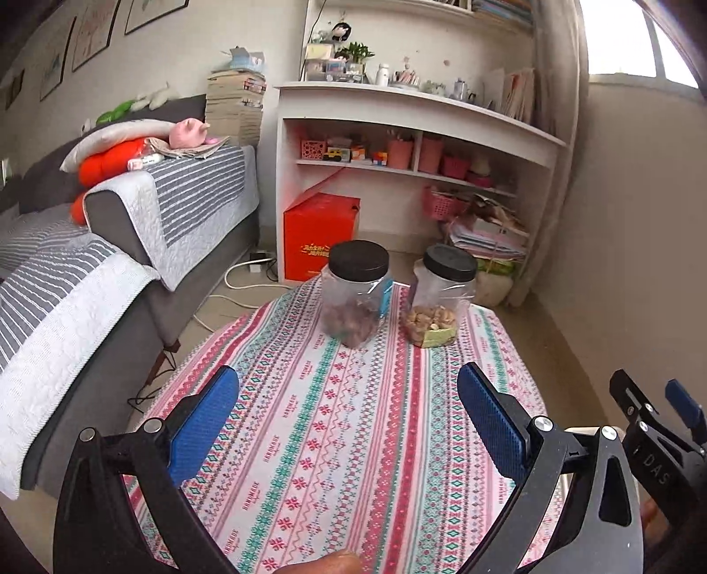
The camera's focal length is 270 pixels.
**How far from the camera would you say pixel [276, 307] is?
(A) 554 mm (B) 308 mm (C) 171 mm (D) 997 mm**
A

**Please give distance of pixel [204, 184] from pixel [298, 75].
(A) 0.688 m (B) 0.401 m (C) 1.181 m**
A

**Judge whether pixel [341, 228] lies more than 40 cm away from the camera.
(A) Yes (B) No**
A

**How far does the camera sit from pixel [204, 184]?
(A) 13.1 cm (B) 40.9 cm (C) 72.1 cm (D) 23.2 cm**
C

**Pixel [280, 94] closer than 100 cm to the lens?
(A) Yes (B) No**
A

